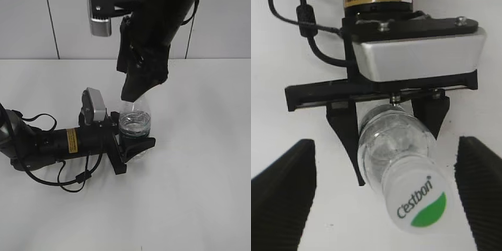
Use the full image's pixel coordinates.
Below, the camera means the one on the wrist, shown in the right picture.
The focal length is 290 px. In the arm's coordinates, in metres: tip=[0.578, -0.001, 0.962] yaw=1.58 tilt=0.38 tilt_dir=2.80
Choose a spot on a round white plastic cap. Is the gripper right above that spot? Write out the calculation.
Round white plastic cap: pixel (416, 199)
Spot straight below the gripper: (370, 128)
Gap right in the image ~ 0.013 m
Gap up in the image ~ -0.019 m
Image right, in the arm's axes = (cos(yaw), sin(yaw)) = (cos(1.58), sin(1.58)) = (-0.009, 1.000)
Image up, in the arm's axes = (-sin(yaw), cos(yaw)) = (-1.000, -0.009)
Move = gap right * image right + gap up * image up = 0.013 * (-0.009, 1.000) + (-0.019) * (-1.000, -0.009) = (0.019, 0.013) m
Goal = tip + move = (0.578, -0.001) + (0.019, 0.013) = (0.597, 0.012) m
Distance to move = sqrt(0.019**2 + 0.013**2) = 0.023 m
Lined up (within 0.02 m)? 0.023 >= 0.02, so no
